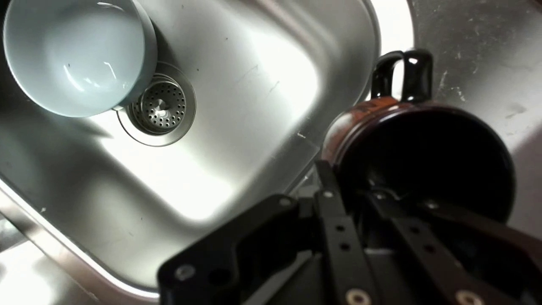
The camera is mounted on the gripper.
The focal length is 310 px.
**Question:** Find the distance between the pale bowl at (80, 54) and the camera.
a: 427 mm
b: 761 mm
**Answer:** a

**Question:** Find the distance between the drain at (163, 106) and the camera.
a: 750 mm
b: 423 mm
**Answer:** b

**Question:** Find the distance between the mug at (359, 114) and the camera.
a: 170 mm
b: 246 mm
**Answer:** a

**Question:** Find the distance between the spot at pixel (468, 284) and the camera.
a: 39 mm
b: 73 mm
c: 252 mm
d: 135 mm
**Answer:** b

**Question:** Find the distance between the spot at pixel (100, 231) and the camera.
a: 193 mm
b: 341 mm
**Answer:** b

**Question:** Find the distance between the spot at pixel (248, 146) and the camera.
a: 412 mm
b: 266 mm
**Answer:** a

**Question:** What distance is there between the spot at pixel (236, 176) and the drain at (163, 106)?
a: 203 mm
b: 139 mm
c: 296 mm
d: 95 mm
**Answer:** b

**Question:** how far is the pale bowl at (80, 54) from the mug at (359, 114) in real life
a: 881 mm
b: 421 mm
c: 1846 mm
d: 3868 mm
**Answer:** b

